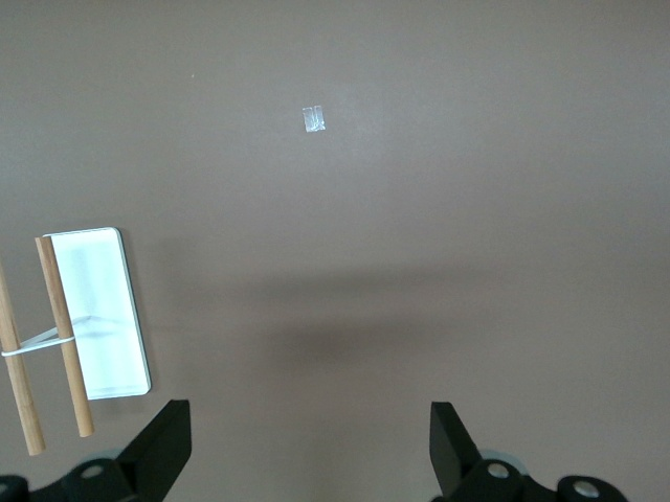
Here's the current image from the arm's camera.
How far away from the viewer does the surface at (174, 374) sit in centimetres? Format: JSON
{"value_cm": 57.8}
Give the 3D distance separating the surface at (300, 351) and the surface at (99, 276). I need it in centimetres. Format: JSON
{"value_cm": 29.5}
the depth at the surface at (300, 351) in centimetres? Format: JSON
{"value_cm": 56.7}
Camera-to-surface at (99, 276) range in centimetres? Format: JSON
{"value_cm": 55.3}
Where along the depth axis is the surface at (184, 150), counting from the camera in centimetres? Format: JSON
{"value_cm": 52.1}
